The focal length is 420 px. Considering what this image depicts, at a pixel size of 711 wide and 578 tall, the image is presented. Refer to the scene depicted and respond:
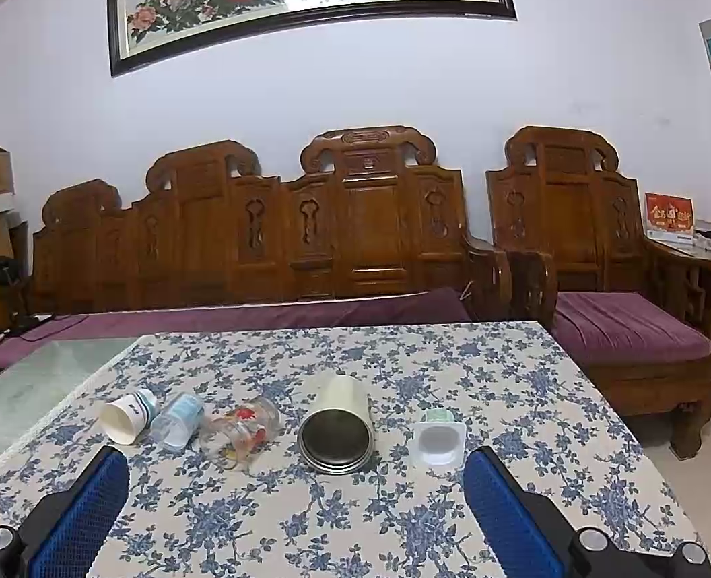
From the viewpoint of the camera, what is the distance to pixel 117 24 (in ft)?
4.889

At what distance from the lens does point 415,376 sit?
2.328 feet

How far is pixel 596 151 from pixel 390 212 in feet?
3.116

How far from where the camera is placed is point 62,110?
1628 mm

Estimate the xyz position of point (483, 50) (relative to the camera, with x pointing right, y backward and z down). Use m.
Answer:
(0.556, -1.462, -0.993)

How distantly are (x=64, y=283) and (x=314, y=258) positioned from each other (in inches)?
51.37

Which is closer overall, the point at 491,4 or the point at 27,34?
the point at 491,4

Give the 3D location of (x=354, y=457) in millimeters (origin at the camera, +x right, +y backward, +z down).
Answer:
(2, -473, 202)

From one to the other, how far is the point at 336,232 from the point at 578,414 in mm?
1203

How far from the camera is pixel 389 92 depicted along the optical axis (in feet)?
5.059

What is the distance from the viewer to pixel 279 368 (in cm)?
77.6

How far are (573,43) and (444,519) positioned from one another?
1.890 metres

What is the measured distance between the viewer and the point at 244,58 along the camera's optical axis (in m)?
1.540

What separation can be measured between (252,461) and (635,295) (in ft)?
5.154

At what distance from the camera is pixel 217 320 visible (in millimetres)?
1424

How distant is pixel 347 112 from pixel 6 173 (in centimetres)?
193.3

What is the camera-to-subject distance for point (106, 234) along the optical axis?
1702mm

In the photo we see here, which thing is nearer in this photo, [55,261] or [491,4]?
[491,4]

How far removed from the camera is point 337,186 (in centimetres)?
160.0

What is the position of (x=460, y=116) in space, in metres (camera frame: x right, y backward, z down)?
(0.435, -1.537, -0.693)
